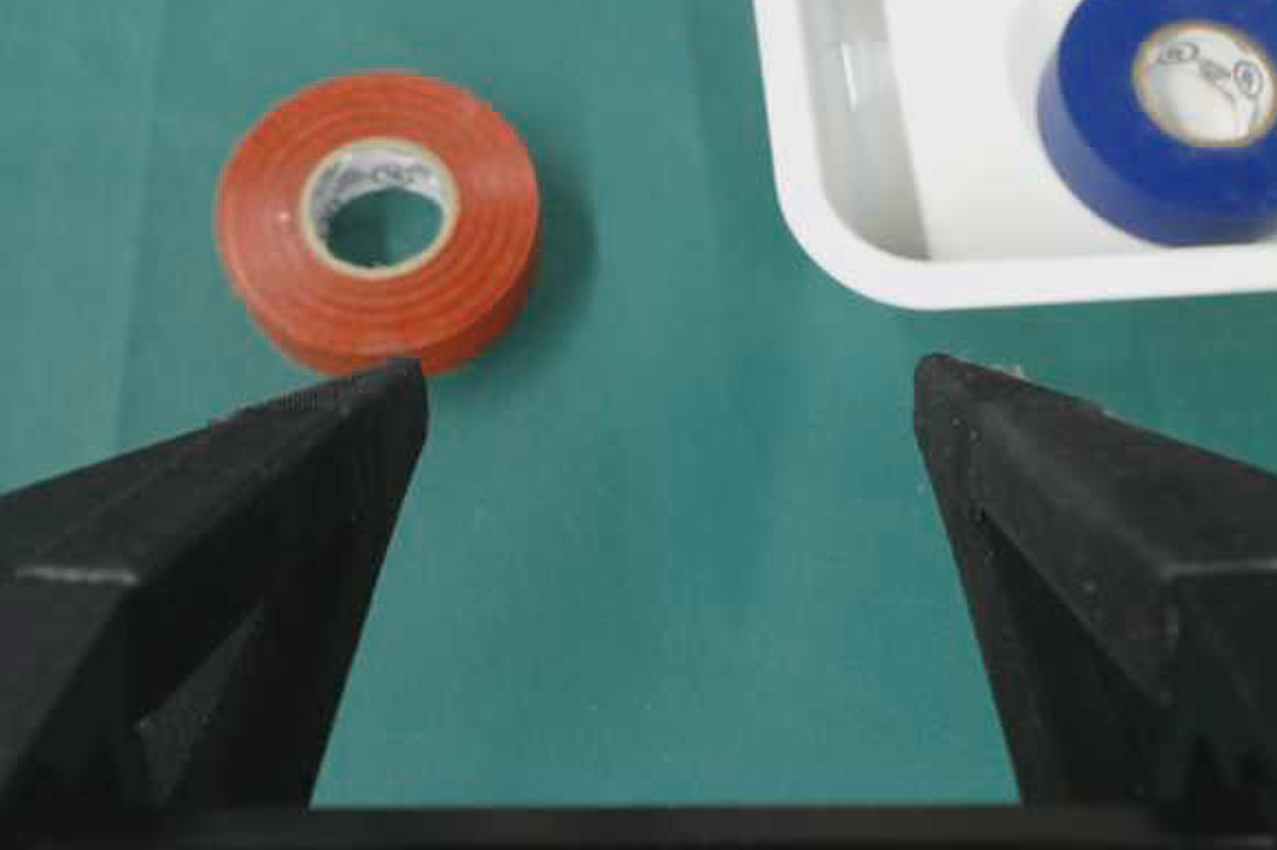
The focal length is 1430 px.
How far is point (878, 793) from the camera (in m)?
0.295
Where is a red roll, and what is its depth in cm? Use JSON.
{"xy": [286, 236], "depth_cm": 32.0}
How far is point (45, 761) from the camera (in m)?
0.080
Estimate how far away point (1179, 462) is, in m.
0.112
